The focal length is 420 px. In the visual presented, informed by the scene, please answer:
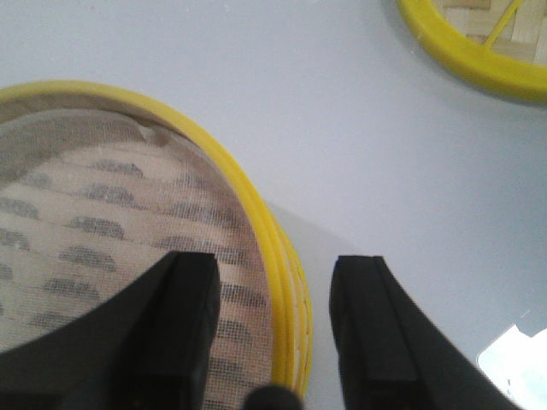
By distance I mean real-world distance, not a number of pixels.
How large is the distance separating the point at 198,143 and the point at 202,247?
2.12 inches

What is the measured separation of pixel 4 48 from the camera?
0.36 metres

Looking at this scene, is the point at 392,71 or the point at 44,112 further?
the point at 392,71

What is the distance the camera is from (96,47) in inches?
13.65

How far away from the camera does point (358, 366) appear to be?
0.08 meters

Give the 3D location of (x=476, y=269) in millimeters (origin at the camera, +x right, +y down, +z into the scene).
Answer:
(123, 51, 258)

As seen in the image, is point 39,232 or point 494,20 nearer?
point 39,232

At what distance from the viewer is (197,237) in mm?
212

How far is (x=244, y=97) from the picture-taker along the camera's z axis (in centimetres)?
31.5

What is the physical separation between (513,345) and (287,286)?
159 mm

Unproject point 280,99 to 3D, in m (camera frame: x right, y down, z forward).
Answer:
(0.005, -0.064, 0.310)

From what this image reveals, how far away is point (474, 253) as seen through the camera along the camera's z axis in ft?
0.85

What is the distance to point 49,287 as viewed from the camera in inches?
8.36

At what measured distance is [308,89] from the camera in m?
0.31

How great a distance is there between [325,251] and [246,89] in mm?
135

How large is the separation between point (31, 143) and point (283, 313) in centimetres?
16.2

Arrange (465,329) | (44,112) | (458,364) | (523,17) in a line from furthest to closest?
(523,17)
(465,329)
(44,112)
(458,364)

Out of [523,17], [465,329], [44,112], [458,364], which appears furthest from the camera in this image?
[523,17]

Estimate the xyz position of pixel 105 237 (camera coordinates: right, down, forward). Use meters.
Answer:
(-0.086, 0.026, 0.216)

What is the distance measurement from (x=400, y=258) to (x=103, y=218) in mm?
177

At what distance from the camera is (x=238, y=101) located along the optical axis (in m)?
0.31

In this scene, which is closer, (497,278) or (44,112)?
(44,112)

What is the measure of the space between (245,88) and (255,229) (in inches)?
6.60
